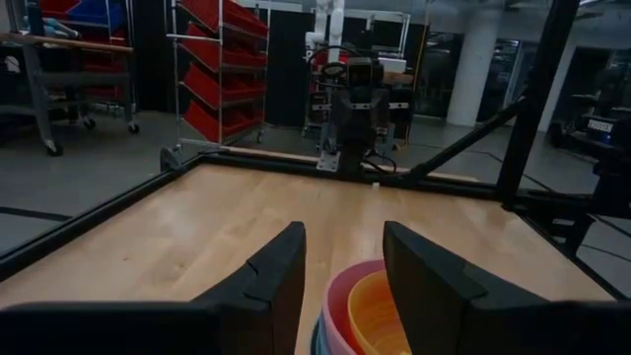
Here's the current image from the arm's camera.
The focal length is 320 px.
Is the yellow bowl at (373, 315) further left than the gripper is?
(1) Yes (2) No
2
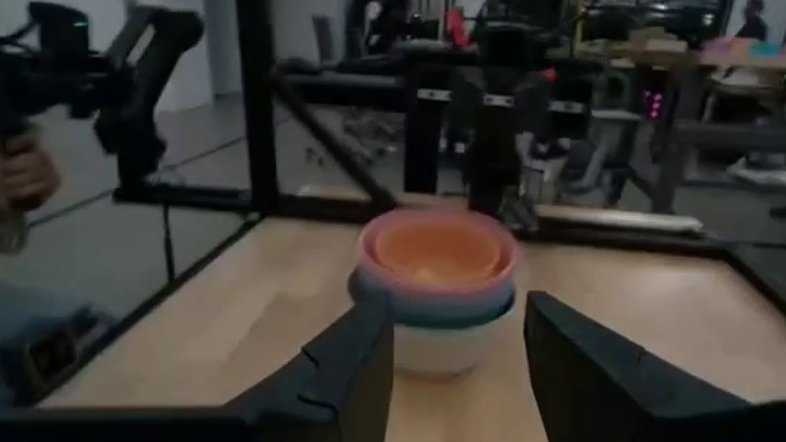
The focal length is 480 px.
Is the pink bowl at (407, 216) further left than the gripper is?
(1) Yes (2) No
1
